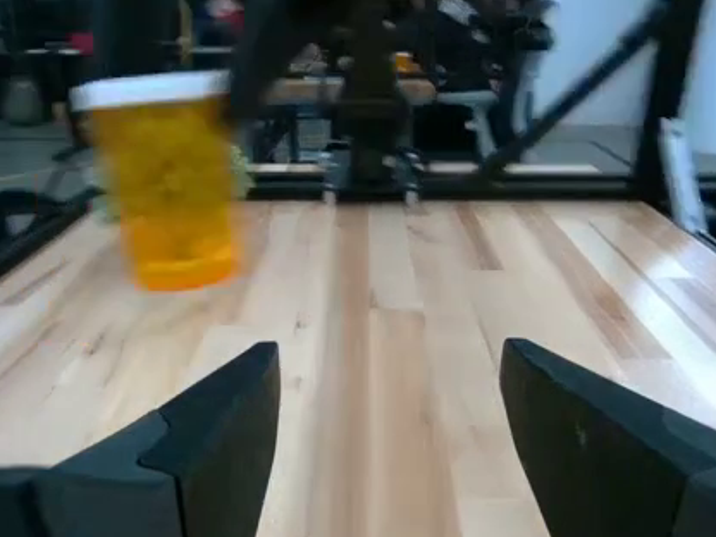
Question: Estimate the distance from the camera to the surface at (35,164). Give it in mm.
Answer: 3969 millimeters

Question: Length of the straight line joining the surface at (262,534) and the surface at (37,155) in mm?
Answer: 4665 millimeters

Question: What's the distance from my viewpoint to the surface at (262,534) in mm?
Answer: 274 millimeters

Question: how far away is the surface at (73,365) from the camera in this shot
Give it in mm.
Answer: 403 millimeters

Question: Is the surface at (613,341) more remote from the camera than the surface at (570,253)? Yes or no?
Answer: no

